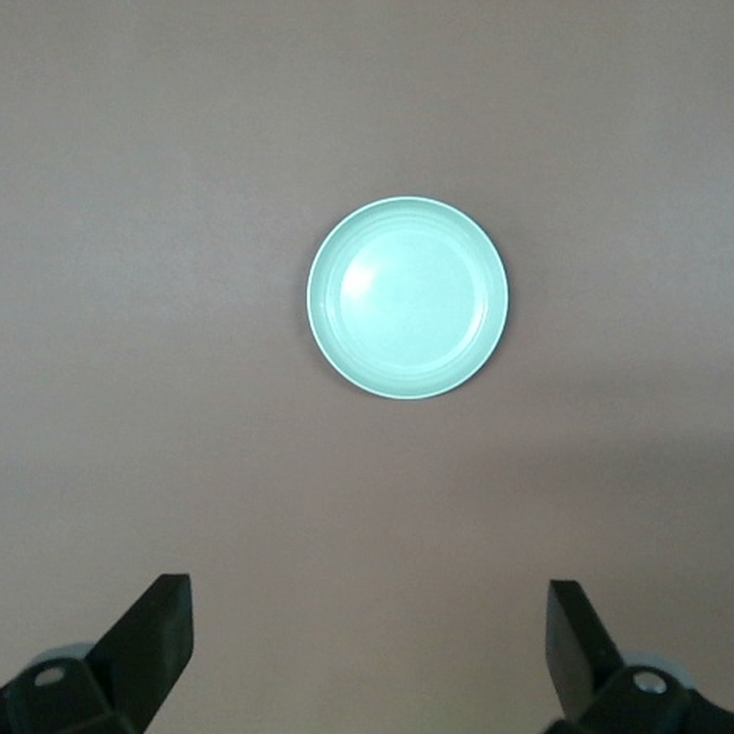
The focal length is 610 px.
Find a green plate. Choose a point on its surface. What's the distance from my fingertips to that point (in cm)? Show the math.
Where the fingertips would meet: pixel (370, 609), depth ≈ 16.4 cm
Green plate: pixel (407, 296), depth ≈ 62.0 cm
Forward = object depth − fingertip depth = 62.0 − 16.4 = 45.6 cm
Right of the fingertips ≈ 0.9 cm
Down from the fingertips ≈ -14.8 cm
Distance = √(forward² + right² + down²) = √(45.6² + 0.9² + (-14.8)²) = 48.0 cm
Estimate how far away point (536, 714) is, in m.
0.69
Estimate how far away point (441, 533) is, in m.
0.66
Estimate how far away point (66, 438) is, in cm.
64.4
